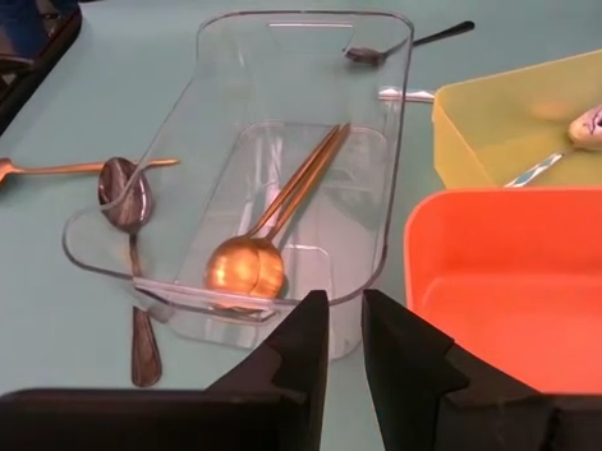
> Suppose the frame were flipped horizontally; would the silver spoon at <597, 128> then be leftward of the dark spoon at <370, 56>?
yes
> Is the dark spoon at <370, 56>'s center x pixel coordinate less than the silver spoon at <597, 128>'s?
yes
